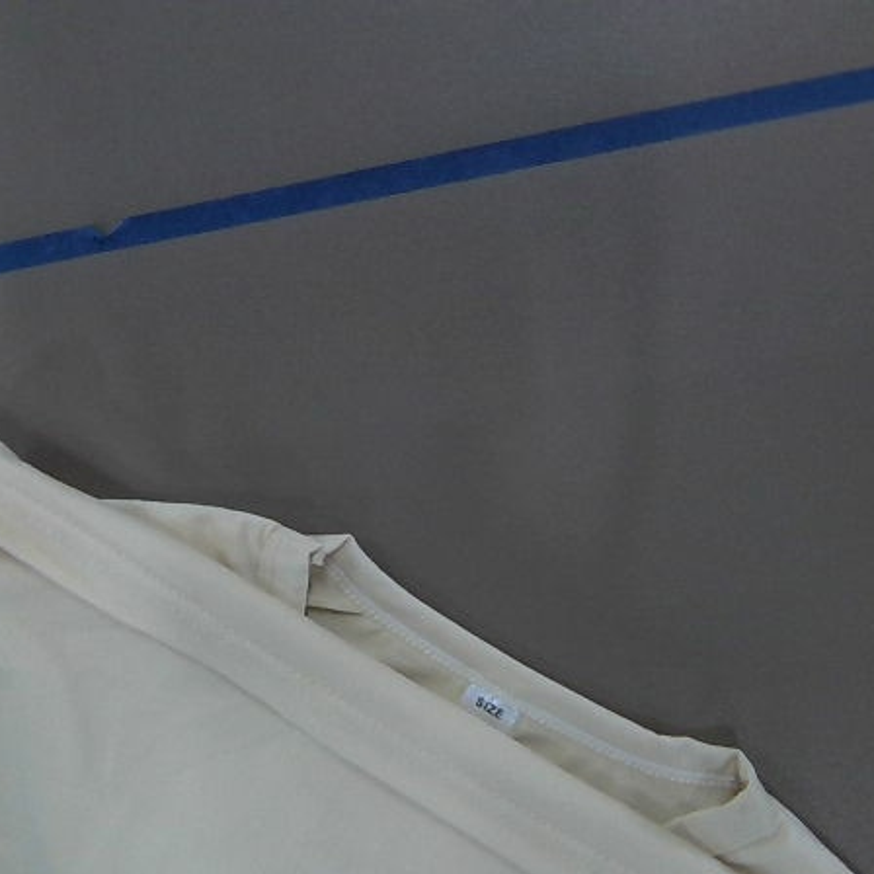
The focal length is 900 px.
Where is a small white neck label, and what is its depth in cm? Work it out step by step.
Location: (480, 701)
Opposite edges: (465, 691), (516, 723)
Size in pixels = √((516 − 465)² + (723 − 691)²) = 60 px
Real size ≈ 2.1 cm
Depth = focal length × real size ÷ size in pixels = 900 × 2.1 ÷ 60 = 31.5 cm
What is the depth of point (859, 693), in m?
0.304
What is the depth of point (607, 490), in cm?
30.4
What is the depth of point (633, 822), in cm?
31.3
